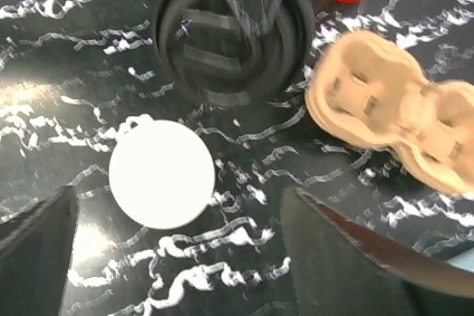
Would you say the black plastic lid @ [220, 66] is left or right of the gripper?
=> From what I can see, right.
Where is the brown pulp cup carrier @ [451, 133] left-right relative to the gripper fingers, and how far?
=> Looks like 298 millimetres to the right.
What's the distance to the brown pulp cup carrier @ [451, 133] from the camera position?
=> Around 478 millimetres.
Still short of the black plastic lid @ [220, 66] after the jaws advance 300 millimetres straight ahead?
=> No
